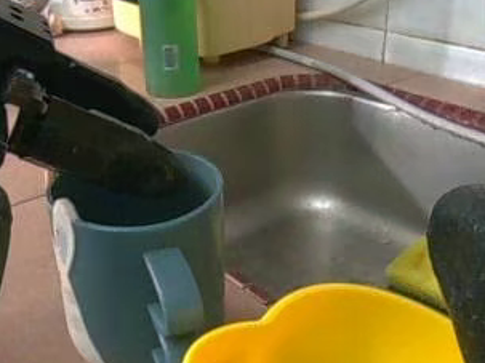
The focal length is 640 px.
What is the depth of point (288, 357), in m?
0.223
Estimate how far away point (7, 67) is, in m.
0.249
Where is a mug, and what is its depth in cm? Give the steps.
Position in the image: (141, 272)
Opposite edges: (62, 280), (221, 263)
Apparent span = sqrt((221 - 62)^2 + (280 - 263)^2) = 160 px
Actual span ≈ 6.9 cm
Distance from the camera = focal length * actual span / apparent span = 640 * 6.9 / 160 = 27.6 cm
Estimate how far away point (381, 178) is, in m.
0.683
